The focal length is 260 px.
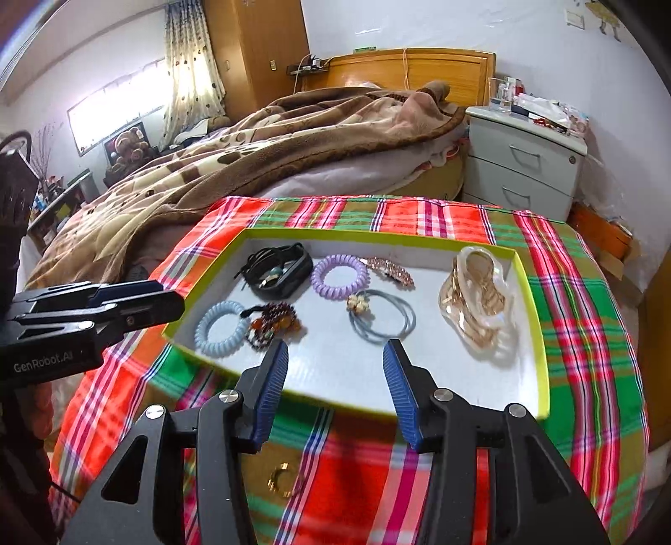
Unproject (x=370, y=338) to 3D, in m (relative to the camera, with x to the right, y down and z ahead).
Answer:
(0.027, 0.042, 0.187)

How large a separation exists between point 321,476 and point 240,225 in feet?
0.97

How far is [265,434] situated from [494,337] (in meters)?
0.17

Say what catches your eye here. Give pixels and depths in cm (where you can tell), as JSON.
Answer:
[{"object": "grey nightstand", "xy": [523, 162], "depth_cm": 54.8}, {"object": "grey tie", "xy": [383, 321]}, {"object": "purple coil tie", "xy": [339, 277]}, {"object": "rhinestone clip", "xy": [389, 270], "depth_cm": 22.8}, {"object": "plaid cloth", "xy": [587, 336]}, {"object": "pale blue coil tie", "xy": [219, 325]}]

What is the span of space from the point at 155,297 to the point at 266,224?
214 mm

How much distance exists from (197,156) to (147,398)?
95.8 cm

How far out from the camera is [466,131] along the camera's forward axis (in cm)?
65.3

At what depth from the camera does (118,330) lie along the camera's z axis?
0.303 ft

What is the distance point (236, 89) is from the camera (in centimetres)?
155.9

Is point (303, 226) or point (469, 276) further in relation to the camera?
point (303, 226)

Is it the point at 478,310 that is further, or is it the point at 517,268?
the point at 517,268

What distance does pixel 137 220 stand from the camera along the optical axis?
0.52 m

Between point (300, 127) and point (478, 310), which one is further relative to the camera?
point (300, 127)

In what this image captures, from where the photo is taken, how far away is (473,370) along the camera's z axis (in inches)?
6.09

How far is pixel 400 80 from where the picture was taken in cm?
101.9

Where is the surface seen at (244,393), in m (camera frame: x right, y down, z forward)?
(-0.031, 0.039, 0.079)

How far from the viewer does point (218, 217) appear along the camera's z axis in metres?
0.36

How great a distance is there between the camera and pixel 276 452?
0.14 meters
